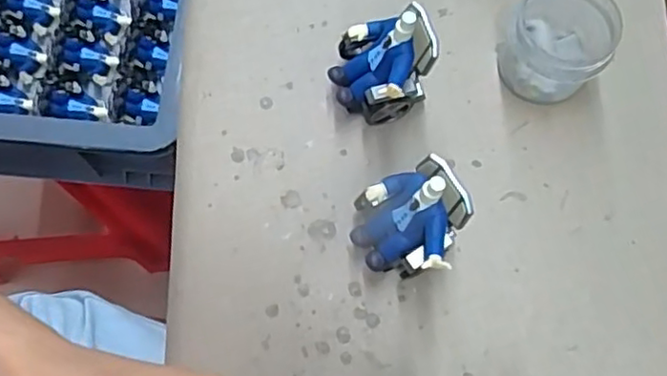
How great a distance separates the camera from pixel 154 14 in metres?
0.60

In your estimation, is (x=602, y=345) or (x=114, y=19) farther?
(x=114, y=19)

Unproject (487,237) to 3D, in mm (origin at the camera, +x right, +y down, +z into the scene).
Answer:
(80, 26, 342)

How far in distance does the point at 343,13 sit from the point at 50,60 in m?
0.34

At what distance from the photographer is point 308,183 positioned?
0.35 metres

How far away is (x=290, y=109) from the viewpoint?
36.1 cm

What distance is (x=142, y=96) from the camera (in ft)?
1.90

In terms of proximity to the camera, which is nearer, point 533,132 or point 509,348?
point 509,348

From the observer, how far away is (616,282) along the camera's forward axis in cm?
33.6

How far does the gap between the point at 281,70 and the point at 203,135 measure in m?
0.06

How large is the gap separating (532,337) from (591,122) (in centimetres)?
12.6

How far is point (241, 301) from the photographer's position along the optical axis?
324 mm

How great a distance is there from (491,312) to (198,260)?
0.495 ft

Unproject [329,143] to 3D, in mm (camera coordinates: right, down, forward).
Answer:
(-2, -24, 356)

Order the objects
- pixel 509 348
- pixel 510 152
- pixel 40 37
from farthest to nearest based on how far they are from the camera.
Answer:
pixel 40 37 → pixel 510 152 → pixel 509 348

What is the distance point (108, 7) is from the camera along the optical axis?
0.62 metres

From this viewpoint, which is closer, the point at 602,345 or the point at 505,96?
the point at 602,345

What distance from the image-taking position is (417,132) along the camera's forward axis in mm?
360

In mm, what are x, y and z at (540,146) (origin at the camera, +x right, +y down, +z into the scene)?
(114, -23, 360)

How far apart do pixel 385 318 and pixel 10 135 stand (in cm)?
31.6

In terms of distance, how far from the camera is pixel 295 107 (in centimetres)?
36.2

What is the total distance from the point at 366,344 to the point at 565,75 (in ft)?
0.56

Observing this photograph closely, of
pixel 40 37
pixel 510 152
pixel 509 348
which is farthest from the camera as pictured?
pixel 40 37
